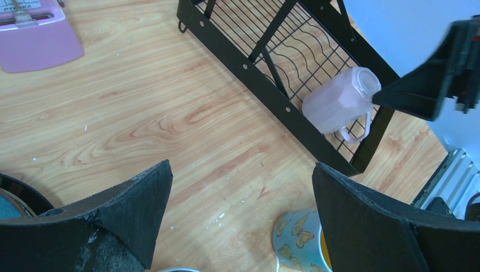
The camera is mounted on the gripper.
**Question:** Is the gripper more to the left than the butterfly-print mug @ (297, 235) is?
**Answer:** Yes.

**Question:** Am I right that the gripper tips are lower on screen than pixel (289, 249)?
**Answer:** No.

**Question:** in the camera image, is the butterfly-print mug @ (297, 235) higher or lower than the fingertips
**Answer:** In the camera image, the butterfly-print mug @ (297, 235) appears lower than the fingertips.

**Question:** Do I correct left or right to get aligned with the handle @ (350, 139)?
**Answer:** For the handle @ (350, 139), it's right.

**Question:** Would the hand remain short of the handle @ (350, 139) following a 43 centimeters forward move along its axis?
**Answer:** No.

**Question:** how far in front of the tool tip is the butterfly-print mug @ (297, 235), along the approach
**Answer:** Still 17 millimeters.

